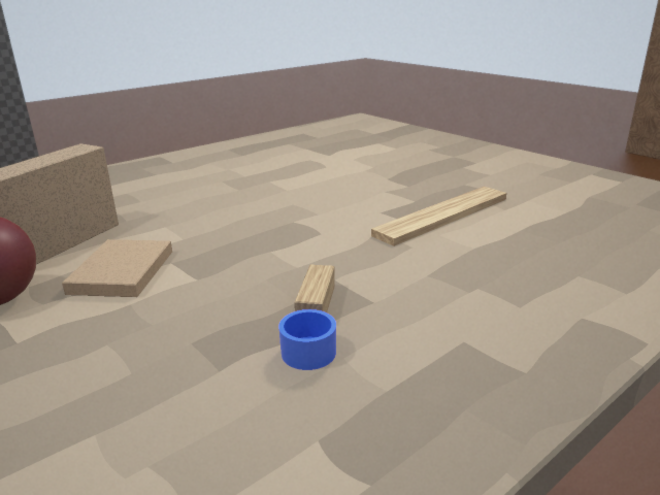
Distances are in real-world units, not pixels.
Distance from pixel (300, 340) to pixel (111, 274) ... 18.0 centimeters
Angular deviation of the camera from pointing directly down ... 64°
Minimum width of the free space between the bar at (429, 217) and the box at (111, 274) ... 17.5 centimeters
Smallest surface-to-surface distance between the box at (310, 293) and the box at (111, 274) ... 12.4 centimeters
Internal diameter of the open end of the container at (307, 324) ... 2.9 centimeters
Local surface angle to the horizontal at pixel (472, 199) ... 1°
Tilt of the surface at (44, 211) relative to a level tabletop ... 90°
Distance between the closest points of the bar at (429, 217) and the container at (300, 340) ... 14.9 centimeters
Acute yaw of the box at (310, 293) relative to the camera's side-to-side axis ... 81°
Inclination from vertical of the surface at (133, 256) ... 90°
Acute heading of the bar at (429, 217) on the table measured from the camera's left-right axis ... 40°
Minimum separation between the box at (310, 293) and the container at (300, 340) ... 1.1 centimeters
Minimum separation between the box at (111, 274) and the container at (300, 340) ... 12.9 centimeters
